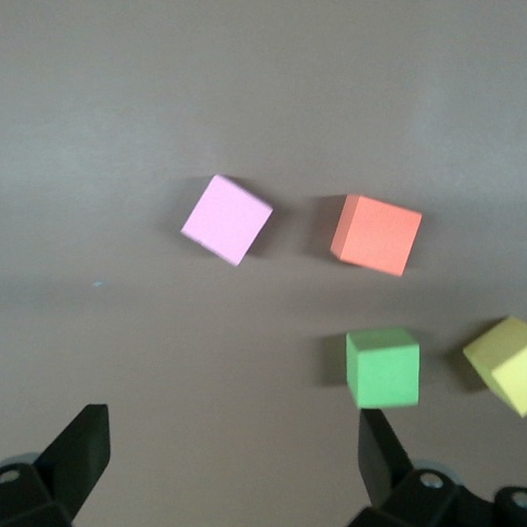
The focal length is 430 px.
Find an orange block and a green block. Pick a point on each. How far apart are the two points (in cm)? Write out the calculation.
Orange block: pixel (376, 231), depth ≈ 38.3 cm
Green block: pixel (381, 356), depth ≈ 40.8 cm
Difference across the image ≈ 11.9 cm
Depth difference = 40.8 - 38.3 = 2.5 cm
Distance = √(difference across the image² + depth difference²) = √(11.9² + 2.5²) = 12.2 cm
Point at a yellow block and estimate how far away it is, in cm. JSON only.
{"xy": [515, 357], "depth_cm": 41.0}
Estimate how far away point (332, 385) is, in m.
0.479
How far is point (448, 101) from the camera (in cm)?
42.0
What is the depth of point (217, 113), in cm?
42.2
